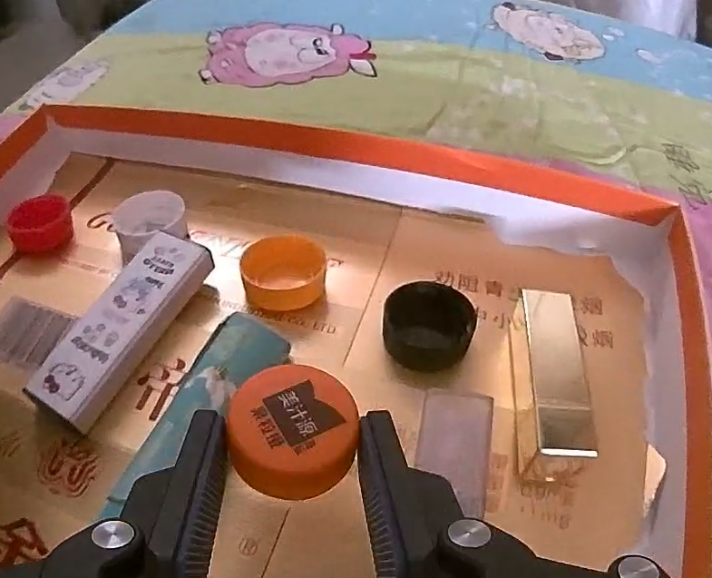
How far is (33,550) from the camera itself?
0.439 feet

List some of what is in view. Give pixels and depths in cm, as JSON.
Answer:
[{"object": "orange bottle cap", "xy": [291, 446], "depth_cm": 11.4}, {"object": "gold box", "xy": [557, 387], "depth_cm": 15.0}]

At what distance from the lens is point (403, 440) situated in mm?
160

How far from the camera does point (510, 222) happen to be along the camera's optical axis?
0.22 meters

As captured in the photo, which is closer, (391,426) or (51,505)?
(391,426)

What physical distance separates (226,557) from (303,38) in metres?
0.34

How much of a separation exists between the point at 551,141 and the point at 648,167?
2.21 inches

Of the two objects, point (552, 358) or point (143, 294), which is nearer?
point (552, 358)

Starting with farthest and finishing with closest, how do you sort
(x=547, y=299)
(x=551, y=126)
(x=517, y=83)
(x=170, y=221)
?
1. (x=517, y=83)
2. (x=551, y=126)
3. (x=170, y=221)
4. (x=547, y=299)

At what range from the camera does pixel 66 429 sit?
0.16m

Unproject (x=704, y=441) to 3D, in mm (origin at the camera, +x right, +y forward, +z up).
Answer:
(100, 133, -43)

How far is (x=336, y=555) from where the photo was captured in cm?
13.8

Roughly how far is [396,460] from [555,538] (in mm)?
73

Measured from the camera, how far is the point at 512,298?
0.20 meters

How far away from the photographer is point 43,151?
250mm

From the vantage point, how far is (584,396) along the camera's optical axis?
0.15 meters

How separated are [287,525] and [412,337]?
7.1 centimetres

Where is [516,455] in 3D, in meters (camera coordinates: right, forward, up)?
(0.048, 0.156, -0.049)
